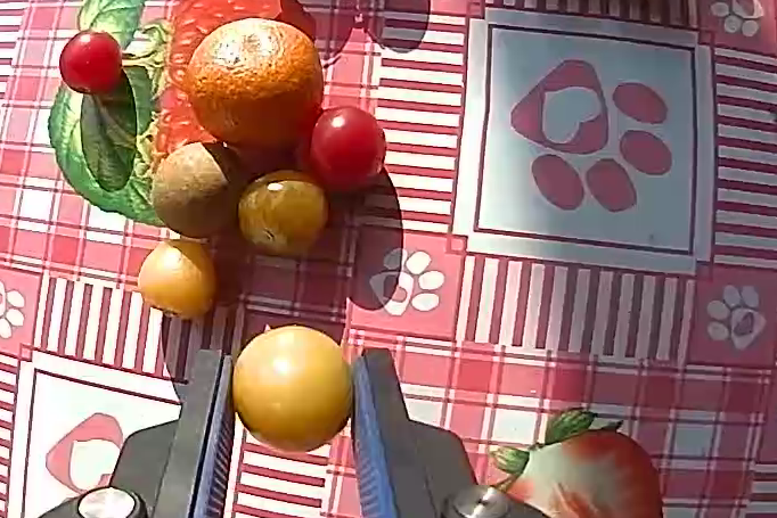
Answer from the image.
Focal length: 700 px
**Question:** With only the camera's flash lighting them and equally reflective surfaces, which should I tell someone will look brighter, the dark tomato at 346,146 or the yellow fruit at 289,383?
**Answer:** the yellow fruit

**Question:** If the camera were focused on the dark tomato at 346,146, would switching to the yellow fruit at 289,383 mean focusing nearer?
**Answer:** yes

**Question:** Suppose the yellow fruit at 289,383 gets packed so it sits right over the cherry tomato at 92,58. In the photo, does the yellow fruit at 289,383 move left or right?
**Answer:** left

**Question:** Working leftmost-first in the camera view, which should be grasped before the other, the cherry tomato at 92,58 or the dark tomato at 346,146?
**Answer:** the cherry tomato

